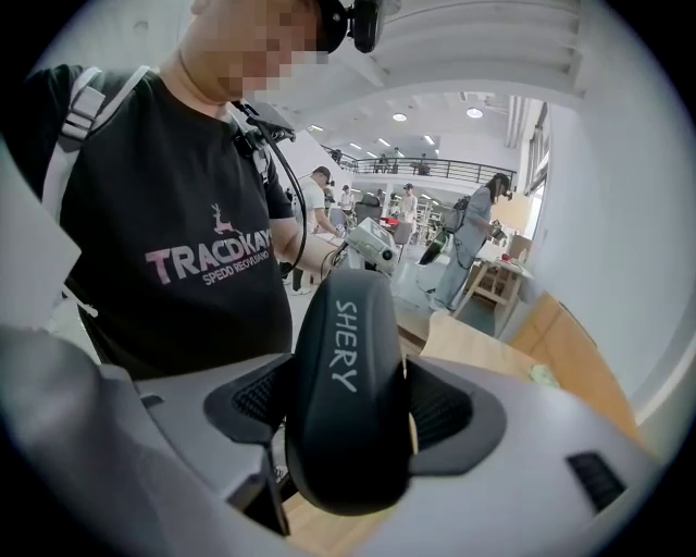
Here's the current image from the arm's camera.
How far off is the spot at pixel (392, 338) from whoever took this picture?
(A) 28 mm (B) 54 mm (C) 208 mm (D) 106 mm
D

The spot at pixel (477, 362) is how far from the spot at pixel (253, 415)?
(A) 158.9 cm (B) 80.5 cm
B

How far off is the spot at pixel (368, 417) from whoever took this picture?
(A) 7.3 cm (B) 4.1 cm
A

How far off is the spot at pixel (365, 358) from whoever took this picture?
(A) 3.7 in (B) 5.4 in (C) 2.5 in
A

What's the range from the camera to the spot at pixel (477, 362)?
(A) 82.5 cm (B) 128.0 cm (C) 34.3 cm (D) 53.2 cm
D

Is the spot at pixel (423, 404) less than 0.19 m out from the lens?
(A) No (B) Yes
B

